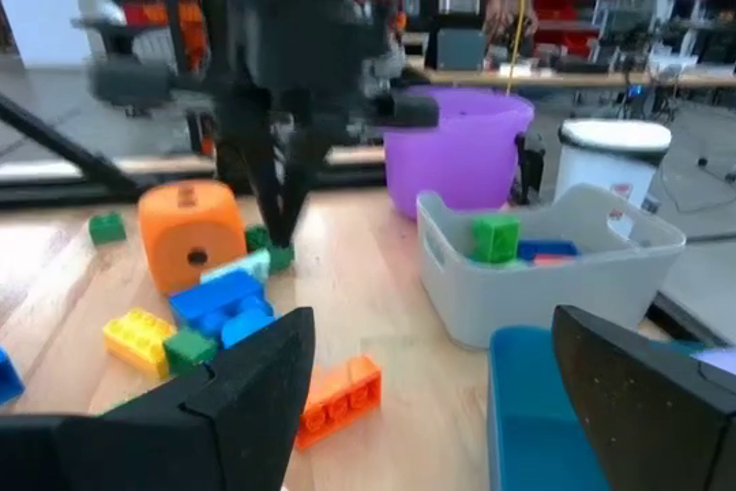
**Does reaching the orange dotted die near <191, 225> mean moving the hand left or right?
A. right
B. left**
B.

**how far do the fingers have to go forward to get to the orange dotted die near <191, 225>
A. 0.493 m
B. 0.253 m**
B.

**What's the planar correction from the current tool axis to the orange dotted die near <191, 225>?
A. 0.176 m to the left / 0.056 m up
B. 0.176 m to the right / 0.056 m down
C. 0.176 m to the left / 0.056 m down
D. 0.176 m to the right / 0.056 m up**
C.

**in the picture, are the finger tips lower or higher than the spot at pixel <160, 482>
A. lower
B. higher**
B.

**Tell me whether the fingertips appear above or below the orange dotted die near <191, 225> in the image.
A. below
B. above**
A.

